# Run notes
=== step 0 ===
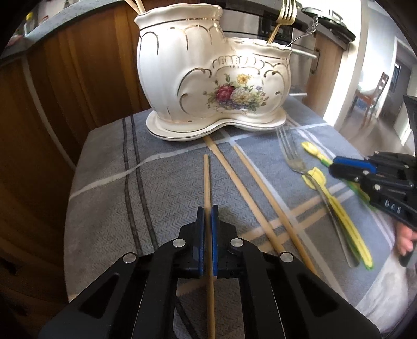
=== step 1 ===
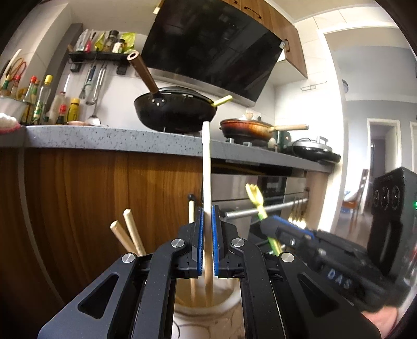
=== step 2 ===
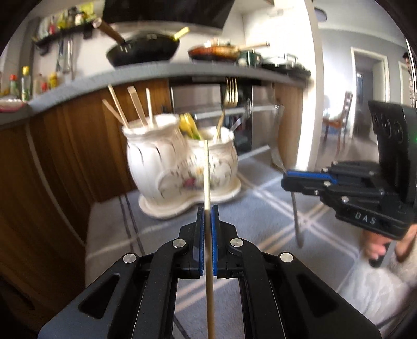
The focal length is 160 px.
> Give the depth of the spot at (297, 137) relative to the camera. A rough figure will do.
approximately 109 centimeters
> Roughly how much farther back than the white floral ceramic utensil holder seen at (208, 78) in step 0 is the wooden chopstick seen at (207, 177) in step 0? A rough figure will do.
approximately 3 centimeters
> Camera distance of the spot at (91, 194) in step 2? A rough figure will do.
approximately 41 centimeters
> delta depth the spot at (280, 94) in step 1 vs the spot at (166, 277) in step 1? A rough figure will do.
approximately 123 centimeters
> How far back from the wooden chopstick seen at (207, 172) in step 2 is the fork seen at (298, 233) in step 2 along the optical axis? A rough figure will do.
approximately 5 centimeters
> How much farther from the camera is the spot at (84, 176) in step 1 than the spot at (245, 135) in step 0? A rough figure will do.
6 centimeters
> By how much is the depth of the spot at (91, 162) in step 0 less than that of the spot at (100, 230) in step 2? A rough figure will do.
5 centimeters
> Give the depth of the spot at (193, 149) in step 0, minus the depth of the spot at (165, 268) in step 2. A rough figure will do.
12 centimeters
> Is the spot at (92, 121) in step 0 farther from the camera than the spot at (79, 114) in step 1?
no
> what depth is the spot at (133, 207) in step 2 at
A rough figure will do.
approximately 28 centimeters
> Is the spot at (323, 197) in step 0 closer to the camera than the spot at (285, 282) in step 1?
no
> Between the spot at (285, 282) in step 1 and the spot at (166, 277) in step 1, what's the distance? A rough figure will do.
approximately 5 centimeters
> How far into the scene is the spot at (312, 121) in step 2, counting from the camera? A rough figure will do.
approximately 99 centimeters
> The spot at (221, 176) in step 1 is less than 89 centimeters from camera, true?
yes
